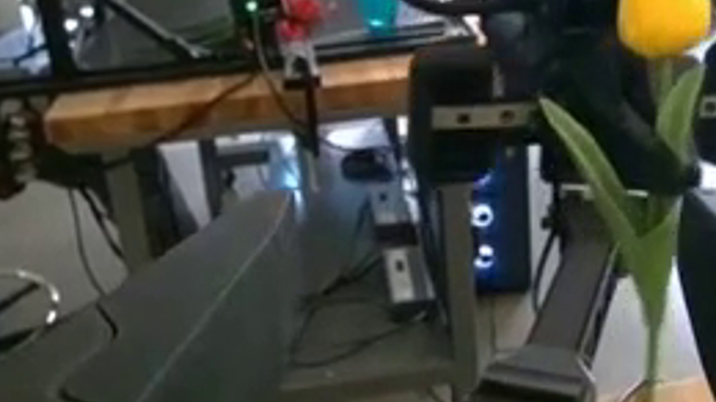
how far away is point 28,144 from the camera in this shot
1613 mm
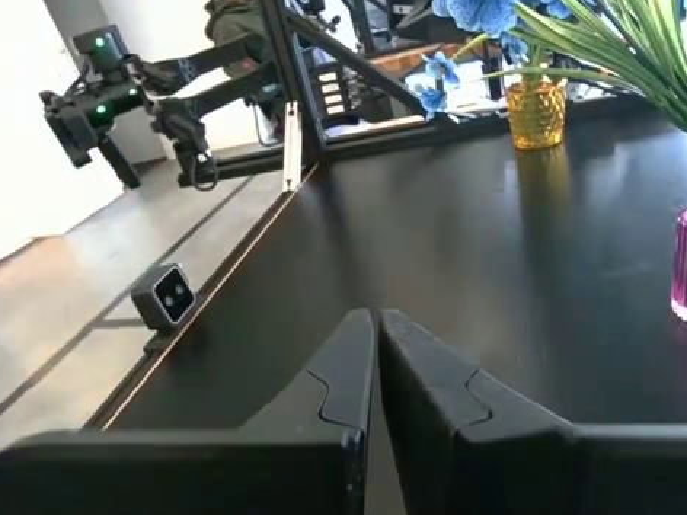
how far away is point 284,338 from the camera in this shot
388 mm
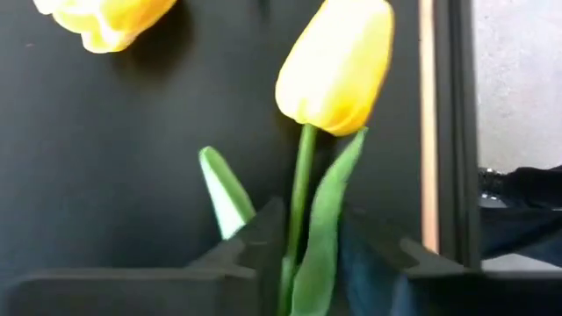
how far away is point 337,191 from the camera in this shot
96 mm
